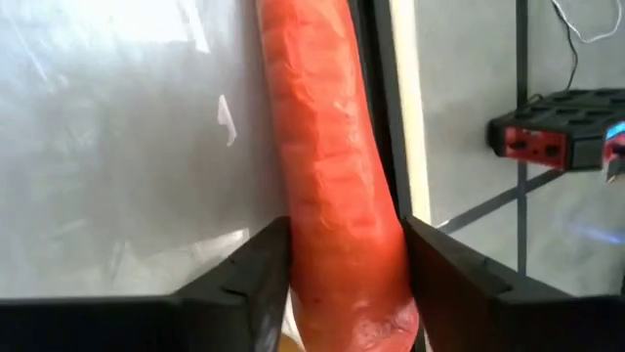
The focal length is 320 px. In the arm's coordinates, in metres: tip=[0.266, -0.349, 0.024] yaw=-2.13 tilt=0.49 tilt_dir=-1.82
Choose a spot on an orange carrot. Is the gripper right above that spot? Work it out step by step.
Orange carrot: pixel (327, 147)
Spot straight below the gripper: (344, 232)
Offset right in the image: about -0.011 m
Offset up in the image: about 0.030 m
Image right, in the arm's axes = (cos(yaw), sin(yaw)) = (cos(-2.13), sin(-2.13)) = (-0.531, -0.848)
Image up, in the arm's axes = (-sin(yaw), cos(yaw)) = (0.848, -0.531)
Move = offset right * image right + offset up * image up = -0.011 * (-0.531, -0.848) + 0.030 * (0.848, -0.531) = (0.031, -0.007) m
Target = tip + move = (0.266, -0.349) + (0.031, -0.007) = (0.297, -0.356) m
Length of the move = sqrt(0.031^2 + (-0.007)^2) = 0.032 m
Lined up (within 0.02 m)? 0.032 >= 0.02, so no
